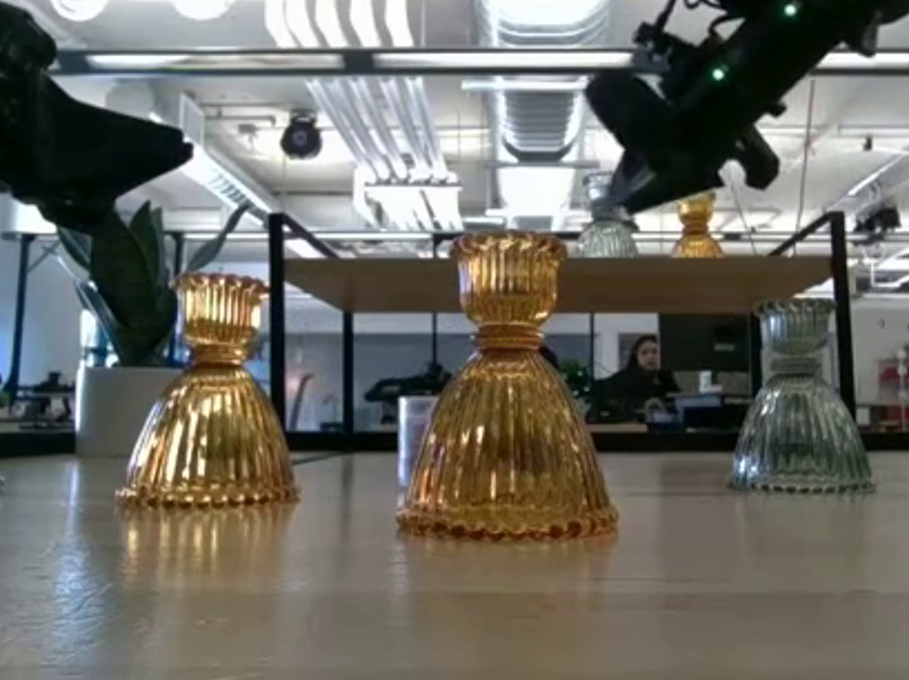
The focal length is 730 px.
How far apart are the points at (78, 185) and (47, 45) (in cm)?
9.1
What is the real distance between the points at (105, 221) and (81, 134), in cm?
10.4
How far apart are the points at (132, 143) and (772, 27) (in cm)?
40.0
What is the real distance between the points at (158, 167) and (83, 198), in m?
0.05
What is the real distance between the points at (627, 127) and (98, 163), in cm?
31.7
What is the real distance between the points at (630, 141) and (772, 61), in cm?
10.6
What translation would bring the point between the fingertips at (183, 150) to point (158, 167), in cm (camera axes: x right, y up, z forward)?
-1.9, -0.9, 0.7
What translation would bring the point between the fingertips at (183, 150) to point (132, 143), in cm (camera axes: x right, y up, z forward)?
-1.8, -0.2, -2.5
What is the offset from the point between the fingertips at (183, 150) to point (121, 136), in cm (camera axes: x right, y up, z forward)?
-2.4, 0.1, -2.7
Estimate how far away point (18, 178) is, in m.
0.44
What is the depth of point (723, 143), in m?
0.52
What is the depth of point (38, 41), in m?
0.45
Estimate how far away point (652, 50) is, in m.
0.52
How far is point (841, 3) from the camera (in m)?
0.45
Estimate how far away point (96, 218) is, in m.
0.49
